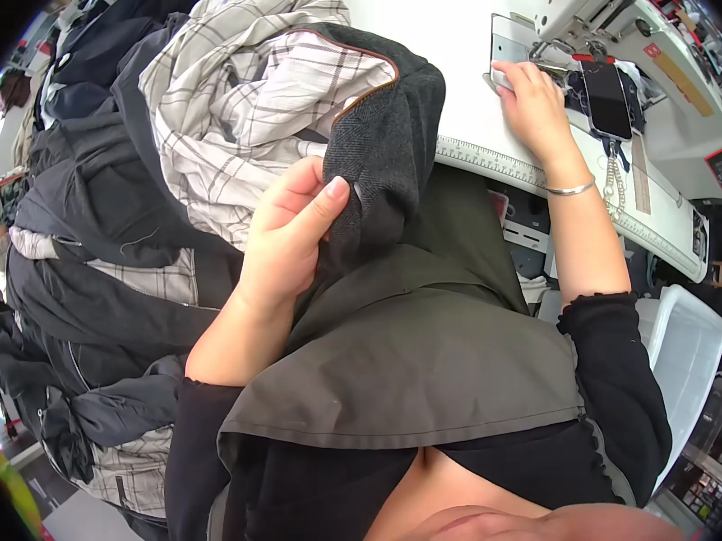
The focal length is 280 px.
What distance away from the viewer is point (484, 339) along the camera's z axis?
0.639 ft

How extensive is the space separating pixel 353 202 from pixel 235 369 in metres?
0.192

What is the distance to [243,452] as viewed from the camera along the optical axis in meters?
0.158

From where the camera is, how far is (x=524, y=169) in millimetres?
288

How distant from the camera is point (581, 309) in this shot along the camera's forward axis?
245mm

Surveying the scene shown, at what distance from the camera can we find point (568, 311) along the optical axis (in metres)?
0.255

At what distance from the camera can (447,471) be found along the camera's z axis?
164 millimetres

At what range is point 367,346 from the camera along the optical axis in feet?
0.682

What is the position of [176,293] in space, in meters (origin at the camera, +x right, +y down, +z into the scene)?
(-0.265, 0.031, 0.334)

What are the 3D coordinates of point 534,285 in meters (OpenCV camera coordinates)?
(0.679, 0.057, 0.940)

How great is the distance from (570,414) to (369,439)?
5.69 inches

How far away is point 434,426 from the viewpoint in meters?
0.165

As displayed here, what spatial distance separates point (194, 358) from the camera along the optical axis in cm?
26.2

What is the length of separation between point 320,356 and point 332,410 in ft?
0.146

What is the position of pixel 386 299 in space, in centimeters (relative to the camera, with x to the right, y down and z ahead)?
(3.1, 3.5, 33.6)

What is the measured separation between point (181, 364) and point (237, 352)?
0.140 m
